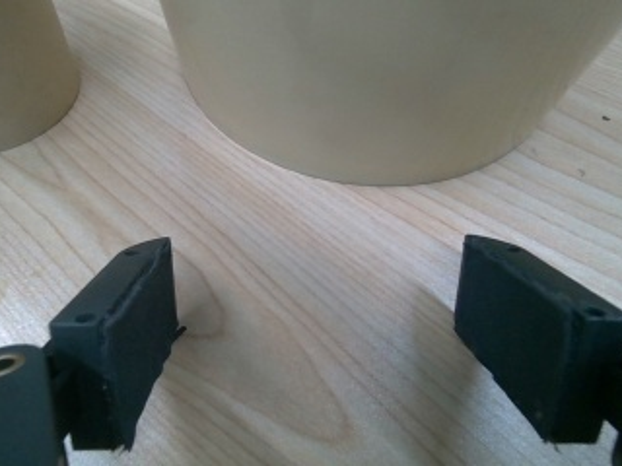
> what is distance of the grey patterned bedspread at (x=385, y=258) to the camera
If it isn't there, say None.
None
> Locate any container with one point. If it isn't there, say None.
(x=395, y=78)
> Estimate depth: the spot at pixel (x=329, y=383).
That's 3.9 inches.
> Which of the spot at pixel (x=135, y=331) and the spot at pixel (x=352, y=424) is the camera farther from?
The spot at pixel (x=352, y=424) is further away.
